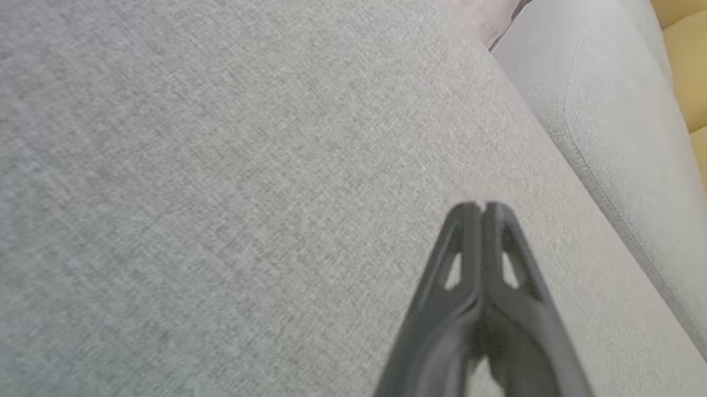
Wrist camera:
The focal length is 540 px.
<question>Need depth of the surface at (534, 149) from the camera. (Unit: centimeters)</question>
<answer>About 35.2cm from the camera.</answer>
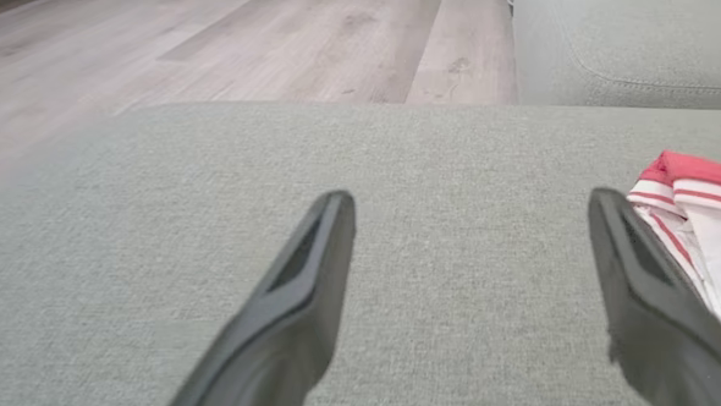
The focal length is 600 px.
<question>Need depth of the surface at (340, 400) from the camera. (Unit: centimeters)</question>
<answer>About 22.2cm from the camera.</answer>
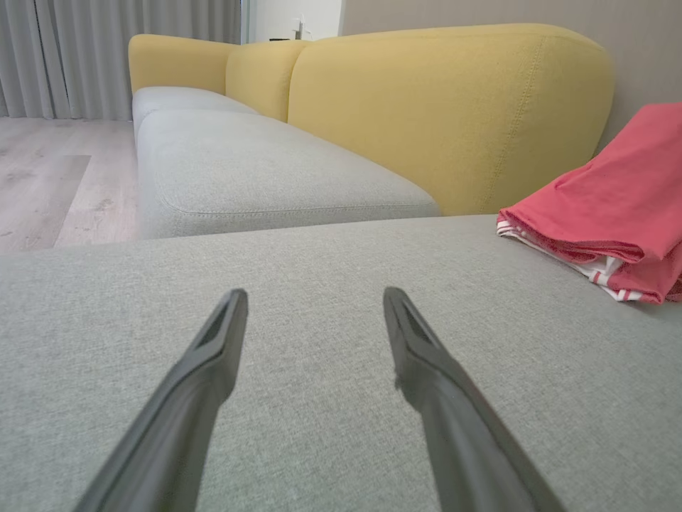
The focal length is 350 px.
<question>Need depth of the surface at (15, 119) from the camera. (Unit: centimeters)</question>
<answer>About 240.4cm from the camera.</answer>
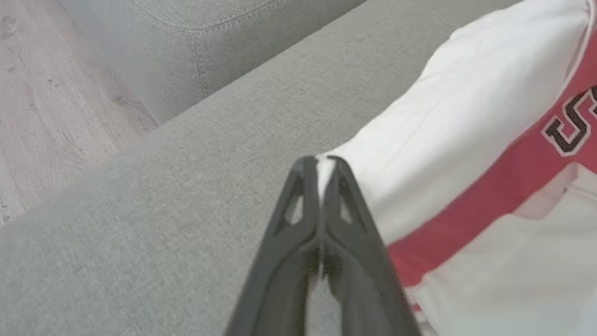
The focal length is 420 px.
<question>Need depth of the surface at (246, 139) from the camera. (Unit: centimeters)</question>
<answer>About 28.1cm from the camera.</answer>
